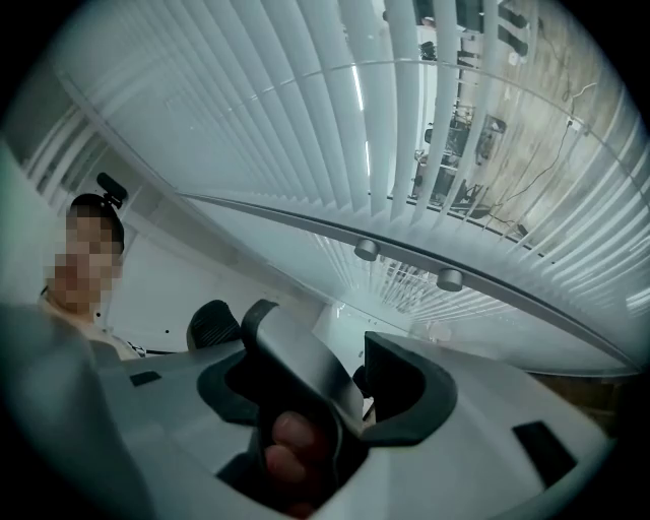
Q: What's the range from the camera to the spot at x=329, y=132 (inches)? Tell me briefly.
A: The spot at x=329, y=132 has a depth from the camera of 4.9 inches.
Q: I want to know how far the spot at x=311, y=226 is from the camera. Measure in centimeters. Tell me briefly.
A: The depth of the spot at x=311, y=226 is 26.8 centimeters.
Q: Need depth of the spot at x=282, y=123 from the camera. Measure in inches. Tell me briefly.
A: The camera sees the spot at x=282, y=123 at a depth of 5.1 inches.
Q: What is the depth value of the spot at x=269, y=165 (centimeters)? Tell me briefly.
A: The distance between the lens and the spot at x=269, y=165 is 20.4 centimeters.
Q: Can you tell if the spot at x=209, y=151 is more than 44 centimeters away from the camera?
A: no
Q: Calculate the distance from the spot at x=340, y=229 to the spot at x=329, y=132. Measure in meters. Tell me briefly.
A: Taking depth into account, the spot at x=340, y=229 and the spot at x=329, y=132 are 0.135 meters apart.
